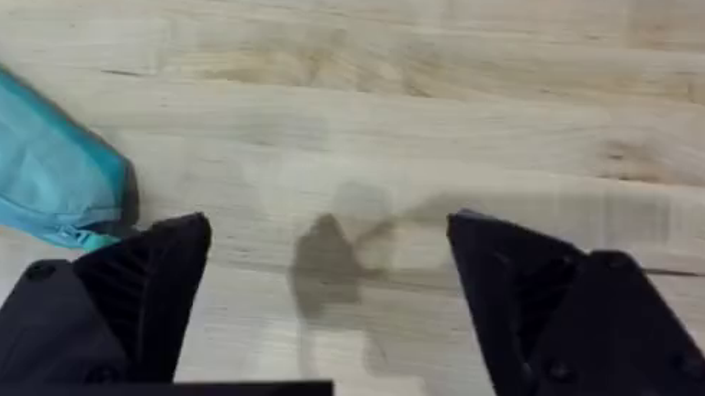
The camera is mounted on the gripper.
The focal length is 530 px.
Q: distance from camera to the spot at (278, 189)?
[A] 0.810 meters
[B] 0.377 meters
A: [B]
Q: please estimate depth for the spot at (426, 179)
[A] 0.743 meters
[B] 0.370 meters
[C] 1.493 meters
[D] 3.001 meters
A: [B]
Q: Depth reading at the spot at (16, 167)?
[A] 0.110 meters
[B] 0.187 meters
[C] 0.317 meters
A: [C]
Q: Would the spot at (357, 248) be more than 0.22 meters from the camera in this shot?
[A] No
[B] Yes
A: [B]
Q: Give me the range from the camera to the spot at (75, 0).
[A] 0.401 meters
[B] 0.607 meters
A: [A]
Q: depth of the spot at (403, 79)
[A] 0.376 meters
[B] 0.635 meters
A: [A]
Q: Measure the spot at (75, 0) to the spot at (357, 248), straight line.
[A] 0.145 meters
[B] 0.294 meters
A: [B]
